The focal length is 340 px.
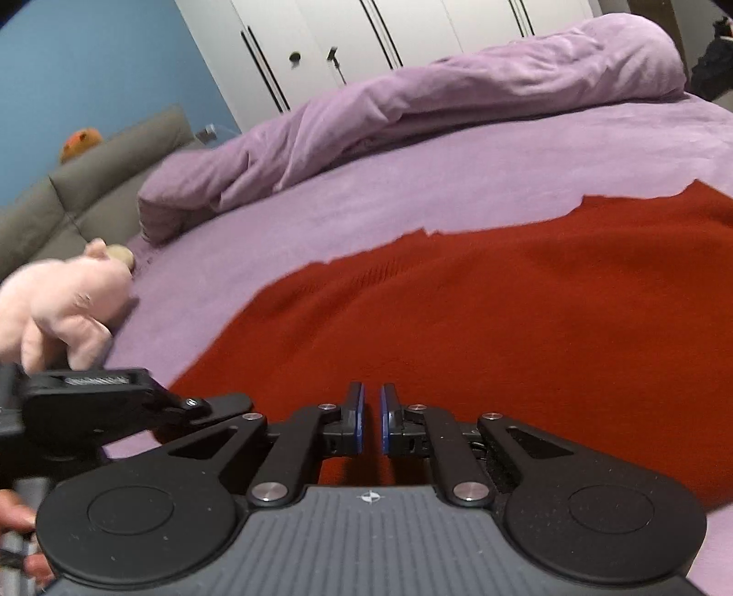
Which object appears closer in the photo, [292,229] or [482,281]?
[482,281]

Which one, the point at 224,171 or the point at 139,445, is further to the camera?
the point at 224,171

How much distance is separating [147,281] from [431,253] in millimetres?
759

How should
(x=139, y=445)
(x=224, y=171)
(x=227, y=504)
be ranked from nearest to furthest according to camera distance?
(x=227, y=504), (x=139, y=445), (x=224, y=171)

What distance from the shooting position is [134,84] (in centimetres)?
131.0

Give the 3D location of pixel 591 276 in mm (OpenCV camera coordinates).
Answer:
(139, -22, 182)

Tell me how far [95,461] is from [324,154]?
0.753m

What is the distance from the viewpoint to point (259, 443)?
0.267 feet

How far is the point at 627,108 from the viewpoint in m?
0.429

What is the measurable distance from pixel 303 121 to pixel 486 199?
607mm

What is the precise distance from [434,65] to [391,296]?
653 millimetres

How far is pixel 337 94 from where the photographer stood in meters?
0.707

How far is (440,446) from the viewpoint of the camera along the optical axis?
0.074m

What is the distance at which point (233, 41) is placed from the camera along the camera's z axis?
1.637 metres

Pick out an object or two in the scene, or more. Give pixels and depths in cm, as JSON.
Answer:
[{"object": "sheet", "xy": [367, 206], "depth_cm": 46.4}]

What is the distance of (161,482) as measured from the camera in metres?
0.052

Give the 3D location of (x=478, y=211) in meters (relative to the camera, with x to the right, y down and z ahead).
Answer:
(0.113, -0.106, 0.335)

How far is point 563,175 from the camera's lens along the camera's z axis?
1.067 ft
